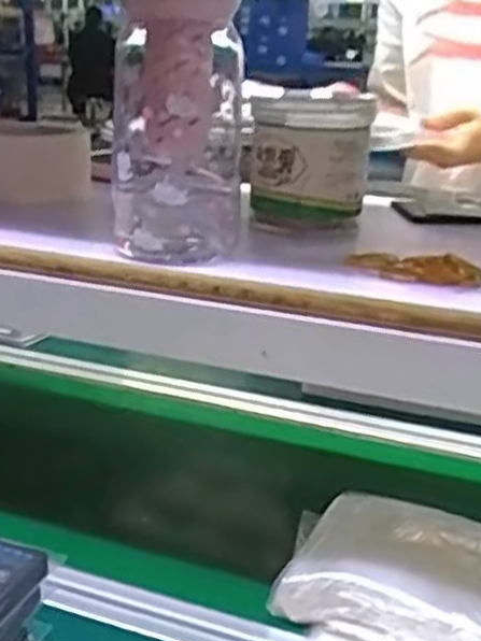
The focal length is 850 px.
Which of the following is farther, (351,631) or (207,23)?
(351,631)

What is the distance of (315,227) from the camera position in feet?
1.955

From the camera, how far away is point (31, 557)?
46.4cm

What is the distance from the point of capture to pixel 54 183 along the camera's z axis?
70.6cm

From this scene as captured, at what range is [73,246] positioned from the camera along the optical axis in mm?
546

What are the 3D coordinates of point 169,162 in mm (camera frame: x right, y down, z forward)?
(-42, -91, 503)

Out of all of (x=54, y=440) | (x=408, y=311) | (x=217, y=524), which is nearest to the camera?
(x=408, y=311)

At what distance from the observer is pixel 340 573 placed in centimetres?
53.4

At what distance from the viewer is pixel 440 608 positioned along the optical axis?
20.12 inches

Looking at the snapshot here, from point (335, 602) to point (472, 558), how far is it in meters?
0.099

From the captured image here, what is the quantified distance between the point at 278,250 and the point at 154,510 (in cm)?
67.8

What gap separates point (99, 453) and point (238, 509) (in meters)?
0.479

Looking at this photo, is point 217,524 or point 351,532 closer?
point 351,532

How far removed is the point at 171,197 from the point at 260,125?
0.125 m

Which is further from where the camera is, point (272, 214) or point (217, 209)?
point (272, 214)

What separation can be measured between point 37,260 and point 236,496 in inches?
30.54

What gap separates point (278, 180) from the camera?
58.3cm

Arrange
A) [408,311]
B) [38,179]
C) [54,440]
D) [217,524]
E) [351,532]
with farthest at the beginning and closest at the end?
1. [217,524]
2. [54,440]
3. [38,179]
4. [351,532]
5. [408,311]

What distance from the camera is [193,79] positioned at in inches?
19.34

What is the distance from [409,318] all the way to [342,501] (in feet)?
0.762

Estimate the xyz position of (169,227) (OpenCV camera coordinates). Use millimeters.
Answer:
(-42, -54, 499)

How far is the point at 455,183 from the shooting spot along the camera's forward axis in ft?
3.516

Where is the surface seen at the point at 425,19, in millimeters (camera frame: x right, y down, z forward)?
(226, -367, 1094)
